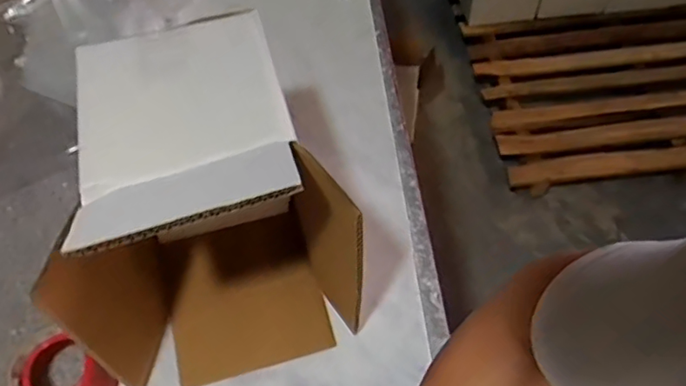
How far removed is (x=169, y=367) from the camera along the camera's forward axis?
1.874 ft

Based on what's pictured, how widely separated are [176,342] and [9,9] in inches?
26.03

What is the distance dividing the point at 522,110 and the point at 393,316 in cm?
136.0

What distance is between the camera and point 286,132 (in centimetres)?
44.0

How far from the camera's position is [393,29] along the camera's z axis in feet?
6.821

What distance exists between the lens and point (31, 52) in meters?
0.850

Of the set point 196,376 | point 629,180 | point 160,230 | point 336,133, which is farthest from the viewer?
point 629,180

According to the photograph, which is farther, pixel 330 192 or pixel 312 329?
pixel 312 329

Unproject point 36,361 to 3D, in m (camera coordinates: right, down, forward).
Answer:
(-0.305, 0.168, 0.569)

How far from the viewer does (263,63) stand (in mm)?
484

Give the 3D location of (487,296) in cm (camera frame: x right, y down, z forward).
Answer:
(42.4, 30.3, 165.4)

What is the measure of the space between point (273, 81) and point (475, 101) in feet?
4.910

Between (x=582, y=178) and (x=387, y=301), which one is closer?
(x=387, y=301)

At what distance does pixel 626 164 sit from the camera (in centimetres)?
160.5

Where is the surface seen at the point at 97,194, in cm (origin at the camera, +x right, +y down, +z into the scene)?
(-18.2, 0.1, 42.7)

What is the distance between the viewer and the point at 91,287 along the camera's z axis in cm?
44.3

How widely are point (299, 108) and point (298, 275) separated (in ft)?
0.818

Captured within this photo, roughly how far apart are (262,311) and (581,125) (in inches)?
60.49

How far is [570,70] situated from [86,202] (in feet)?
6.207

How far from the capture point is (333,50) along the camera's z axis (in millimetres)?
821

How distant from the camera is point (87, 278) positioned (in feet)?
1.435

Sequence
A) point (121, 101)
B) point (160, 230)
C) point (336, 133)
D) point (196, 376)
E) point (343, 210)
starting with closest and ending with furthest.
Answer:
point (160, 230), point (343, 210), point (121, 101), point (196, 376), point (336, 133)

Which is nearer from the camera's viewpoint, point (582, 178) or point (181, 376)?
point (181, 376)
